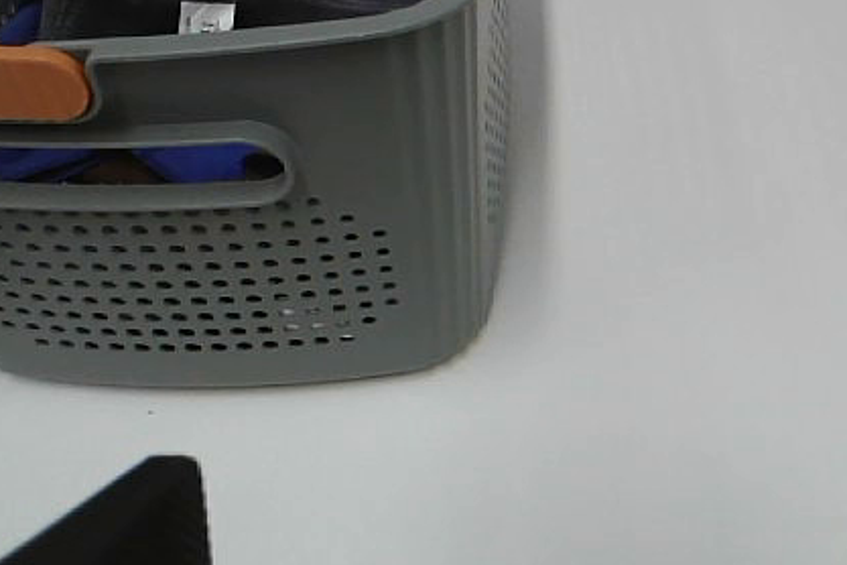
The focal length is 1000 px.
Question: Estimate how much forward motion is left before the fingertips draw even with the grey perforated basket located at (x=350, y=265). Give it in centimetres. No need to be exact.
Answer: 25 centimetres

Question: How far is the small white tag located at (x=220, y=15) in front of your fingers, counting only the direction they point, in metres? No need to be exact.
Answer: 0.37 metres

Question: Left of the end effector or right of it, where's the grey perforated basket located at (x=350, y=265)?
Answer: left

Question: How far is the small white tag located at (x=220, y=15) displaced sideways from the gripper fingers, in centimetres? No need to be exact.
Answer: left by 14 centimetres

